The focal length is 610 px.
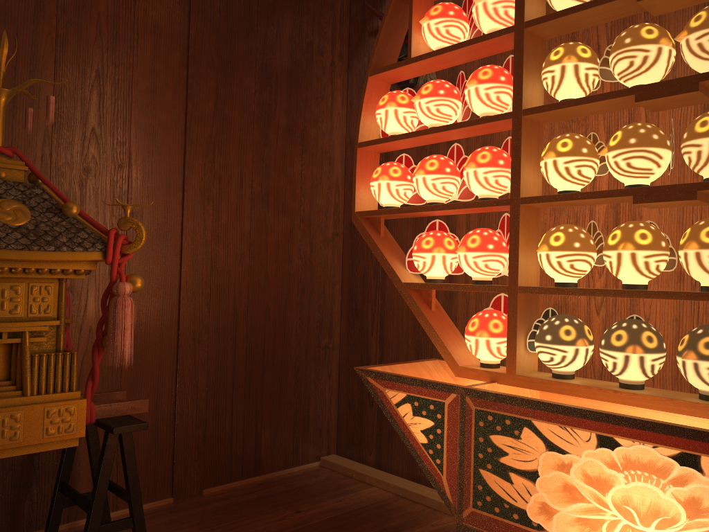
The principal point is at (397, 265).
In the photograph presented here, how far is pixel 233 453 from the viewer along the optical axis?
2.53 meters

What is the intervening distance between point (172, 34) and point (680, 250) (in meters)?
1.99

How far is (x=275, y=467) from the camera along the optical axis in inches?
105

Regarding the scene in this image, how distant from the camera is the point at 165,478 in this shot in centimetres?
232

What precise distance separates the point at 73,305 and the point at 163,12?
1.13 m

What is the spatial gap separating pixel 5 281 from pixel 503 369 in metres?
1.30

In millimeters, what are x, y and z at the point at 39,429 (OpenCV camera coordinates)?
(-916, 420, 1568)

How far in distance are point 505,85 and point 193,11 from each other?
1.43m

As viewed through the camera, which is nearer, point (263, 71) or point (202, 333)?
point (202, 333)

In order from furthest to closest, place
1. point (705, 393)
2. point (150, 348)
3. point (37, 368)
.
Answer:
point (150, 348)
point (37, 368)
point (705, 393)

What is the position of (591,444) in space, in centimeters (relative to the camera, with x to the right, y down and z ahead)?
(39, 36, 123)

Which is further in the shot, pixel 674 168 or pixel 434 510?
pixel 434 510

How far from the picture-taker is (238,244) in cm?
254

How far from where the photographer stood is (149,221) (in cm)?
227

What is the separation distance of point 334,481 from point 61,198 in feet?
5.25

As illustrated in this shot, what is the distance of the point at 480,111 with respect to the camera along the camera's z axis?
5.38ft

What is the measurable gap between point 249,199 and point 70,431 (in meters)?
1.22

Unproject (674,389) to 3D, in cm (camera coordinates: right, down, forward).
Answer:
(84, 37, 185)

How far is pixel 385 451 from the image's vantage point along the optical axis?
270cm

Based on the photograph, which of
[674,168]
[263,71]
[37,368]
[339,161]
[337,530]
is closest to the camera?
[37,368]

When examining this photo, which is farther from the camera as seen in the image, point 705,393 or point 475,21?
point 475,21

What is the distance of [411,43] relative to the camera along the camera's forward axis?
1805 mm

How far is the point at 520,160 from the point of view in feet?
5.00
